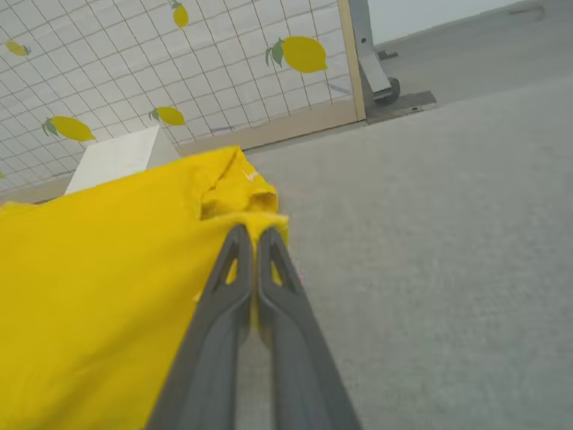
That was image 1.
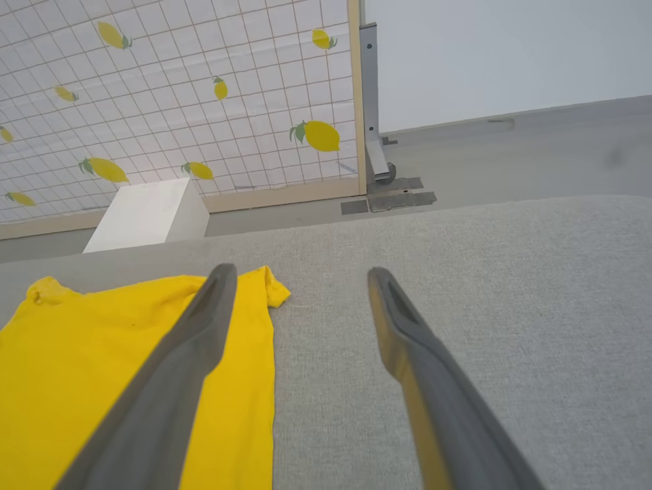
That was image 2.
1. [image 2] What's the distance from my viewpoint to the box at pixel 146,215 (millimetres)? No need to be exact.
797
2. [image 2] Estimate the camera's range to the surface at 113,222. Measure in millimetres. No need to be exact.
796
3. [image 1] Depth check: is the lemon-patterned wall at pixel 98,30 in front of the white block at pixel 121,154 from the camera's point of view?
Yes
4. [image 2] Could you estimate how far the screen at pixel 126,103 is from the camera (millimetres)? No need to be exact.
717
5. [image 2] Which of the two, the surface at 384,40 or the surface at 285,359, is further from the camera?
surface at 384,40
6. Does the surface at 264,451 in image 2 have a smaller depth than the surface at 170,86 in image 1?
Yes
